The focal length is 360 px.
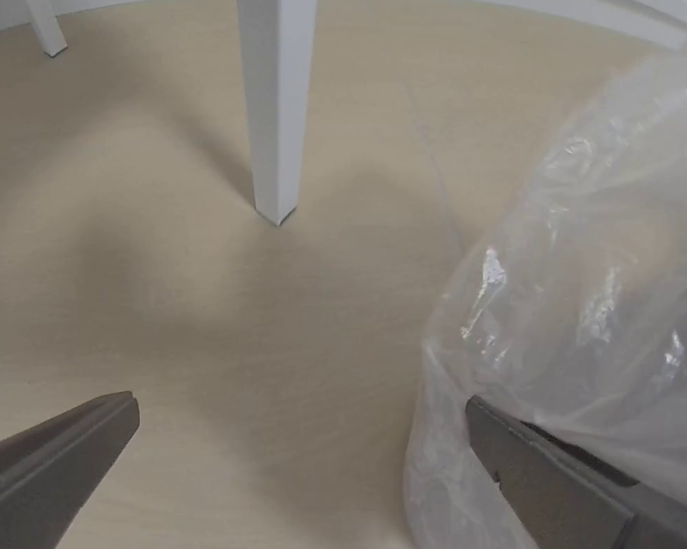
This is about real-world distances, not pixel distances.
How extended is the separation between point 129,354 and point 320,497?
167 mm

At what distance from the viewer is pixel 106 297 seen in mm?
241

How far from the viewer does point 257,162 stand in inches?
8.54

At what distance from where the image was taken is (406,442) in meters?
0.249

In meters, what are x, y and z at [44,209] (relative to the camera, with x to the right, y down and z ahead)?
(-0.263, -0.051, 0.250)

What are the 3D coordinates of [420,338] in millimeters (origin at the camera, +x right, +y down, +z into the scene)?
(59, 49, 276)

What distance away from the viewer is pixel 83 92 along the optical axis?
29.4 centimetres

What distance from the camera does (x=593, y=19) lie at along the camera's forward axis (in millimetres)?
503

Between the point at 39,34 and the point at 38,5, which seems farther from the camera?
the point at 39,34

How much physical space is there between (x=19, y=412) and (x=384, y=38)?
0.532 m

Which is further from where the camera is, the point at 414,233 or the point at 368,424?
the point at 414,233

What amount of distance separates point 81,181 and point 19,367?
0.557ft

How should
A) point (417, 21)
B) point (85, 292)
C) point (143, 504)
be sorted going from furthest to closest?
point (417, 21), point (85, 292), point (143, 504)

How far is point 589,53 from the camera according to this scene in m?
0.472

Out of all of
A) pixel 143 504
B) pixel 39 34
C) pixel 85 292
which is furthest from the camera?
pixel 39 34

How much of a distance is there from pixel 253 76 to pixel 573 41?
2.005 ft

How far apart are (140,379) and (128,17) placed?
44.3 cm

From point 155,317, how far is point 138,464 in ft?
0.349

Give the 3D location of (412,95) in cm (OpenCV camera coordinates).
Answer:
(7.9, -19.0, 35.9)

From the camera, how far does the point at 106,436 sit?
7.5 cm

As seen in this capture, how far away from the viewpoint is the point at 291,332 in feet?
0.853

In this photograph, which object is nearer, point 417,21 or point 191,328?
point 191,328

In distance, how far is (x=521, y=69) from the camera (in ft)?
1.358
